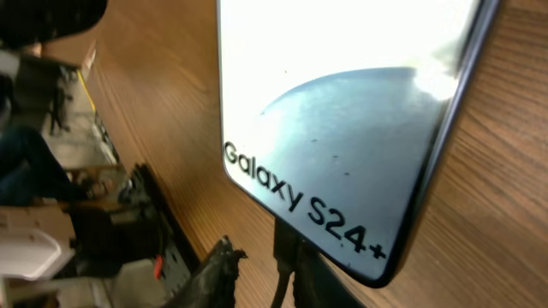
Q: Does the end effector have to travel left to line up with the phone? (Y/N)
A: N
